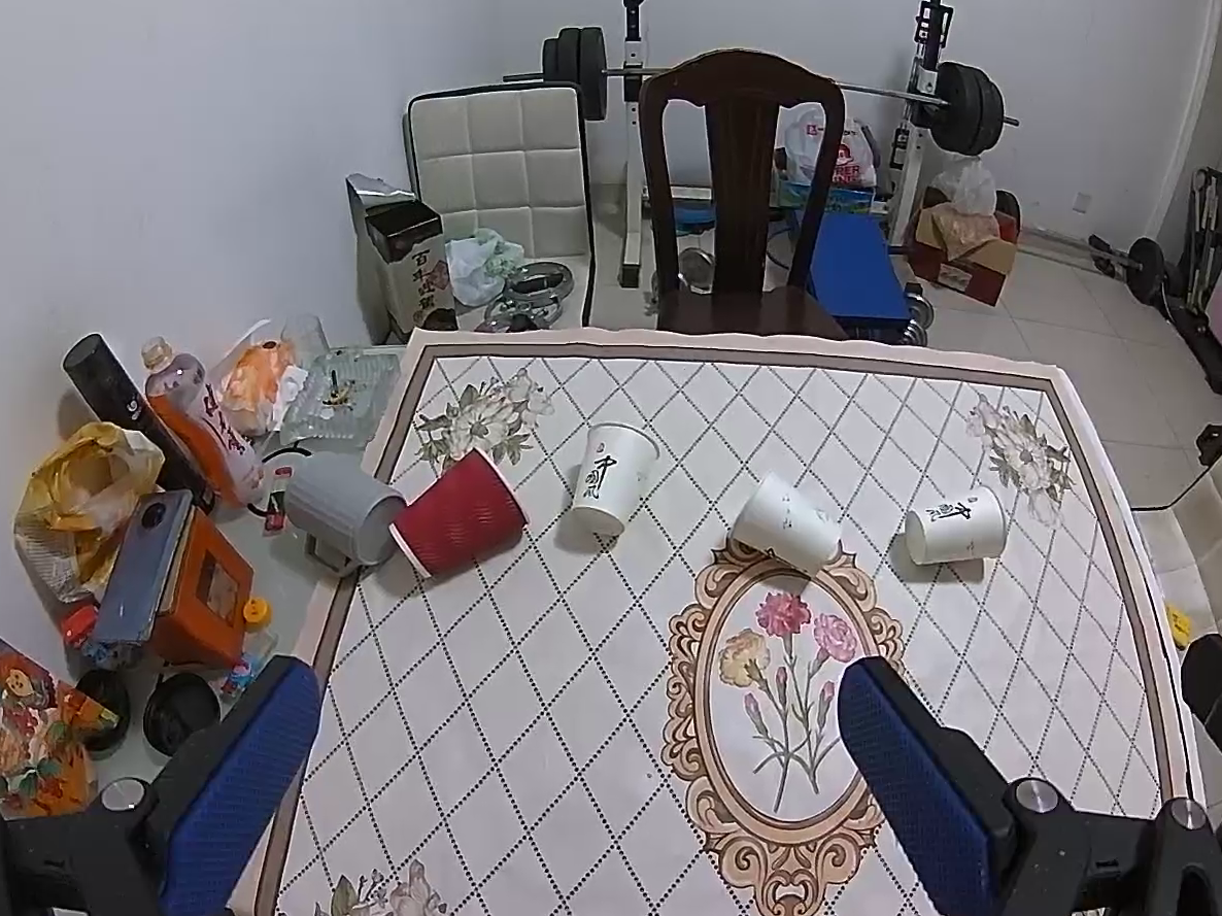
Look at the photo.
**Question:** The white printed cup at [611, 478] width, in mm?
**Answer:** 60 mm

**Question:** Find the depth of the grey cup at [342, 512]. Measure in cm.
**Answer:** 54.4 cm

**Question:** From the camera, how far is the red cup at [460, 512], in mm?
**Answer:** 545 mm

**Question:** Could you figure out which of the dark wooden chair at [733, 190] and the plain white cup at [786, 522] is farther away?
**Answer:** the dark wooden chair

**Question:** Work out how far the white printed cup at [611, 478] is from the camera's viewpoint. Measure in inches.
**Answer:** 22.3 in

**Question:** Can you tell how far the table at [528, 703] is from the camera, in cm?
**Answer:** 49.9 cm

